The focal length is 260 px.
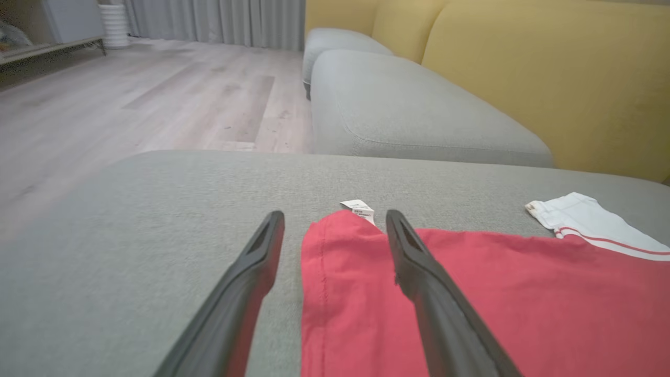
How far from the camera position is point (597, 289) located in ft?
0.678

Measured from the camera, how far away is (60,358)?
0.467 ft

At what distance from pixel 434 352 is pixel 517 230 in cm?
26.4

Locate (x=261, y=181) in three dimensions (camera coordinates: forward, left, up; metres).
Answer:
(0.302, 0.086, 0.021)

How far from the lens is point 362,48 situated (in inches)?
60.69

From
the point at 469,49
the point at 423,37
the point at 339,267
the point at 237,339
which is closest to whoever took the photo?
the point at 237,339

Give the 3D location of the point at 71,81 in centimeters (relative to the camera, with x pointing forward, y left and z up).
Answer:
(152.4, 166.9, 75.4)

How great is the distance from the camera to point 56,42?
1600mm

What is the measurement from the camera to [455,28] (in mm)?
1137

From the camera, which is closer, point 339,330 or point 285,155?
point 339,330

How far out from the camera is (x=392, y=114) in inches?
23.54

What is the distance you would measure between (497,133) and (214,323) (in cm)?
71.0

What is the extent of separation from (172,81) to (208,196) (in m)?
1.908

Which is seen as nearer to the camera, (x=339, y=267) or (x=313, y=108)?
(x=339, y=267)

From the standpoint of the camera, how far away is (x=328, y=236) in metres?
0.202

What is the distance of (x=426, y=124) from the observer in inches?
22.89

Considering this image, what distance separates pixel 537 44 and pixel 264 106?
51.22 inches
